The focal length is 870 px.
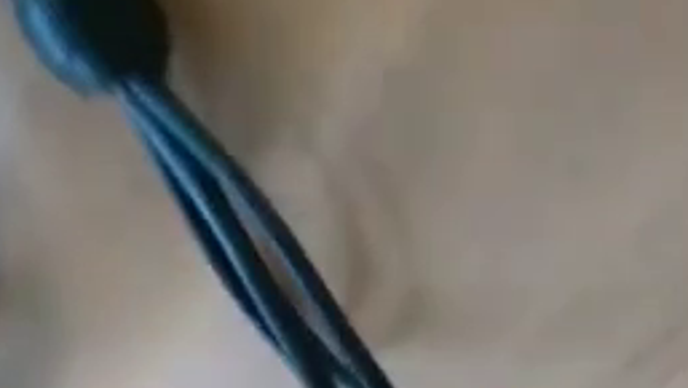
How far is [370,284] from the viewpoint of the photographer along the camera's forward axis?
14.8 cm

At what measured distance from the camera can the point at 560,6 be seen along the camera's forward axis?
0.128 meters

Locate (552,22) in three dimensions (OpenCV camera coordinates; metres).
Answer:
(0.029, -0.024, 0.129)

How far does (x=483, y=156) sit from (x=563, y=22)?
22 millimetres

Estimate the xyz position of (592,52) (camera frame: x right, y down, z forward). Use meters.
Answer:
(0.035, -0.020, 0.130)

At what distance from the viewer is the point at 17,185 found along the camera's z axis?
14.4 cm

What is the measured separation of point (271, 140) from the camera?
5.45 inches

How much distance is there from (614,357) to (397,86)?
0.061m

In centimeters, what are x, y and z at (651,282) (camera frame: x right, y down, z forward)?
(5.0, 1.5, 14.5)

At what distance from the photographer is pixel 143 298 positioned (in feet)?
0.500

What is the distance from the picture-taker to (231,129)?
138mm

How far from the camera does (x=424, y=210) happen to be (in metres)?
0.142

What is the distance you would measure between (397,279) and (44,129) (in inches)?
2.50

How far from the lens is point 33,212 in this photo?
0.146 meters

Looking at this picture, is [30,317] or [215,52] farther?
[30,317]

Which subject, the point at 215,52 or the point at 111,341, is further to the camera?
the point at 111,341

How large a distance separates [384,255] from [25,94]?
0.064 m

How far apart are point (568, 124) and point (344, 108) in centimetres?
3.3

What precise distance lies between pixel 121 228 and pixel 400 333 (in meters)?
0.052

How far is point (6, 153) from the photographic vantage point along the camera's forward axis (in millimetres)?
142
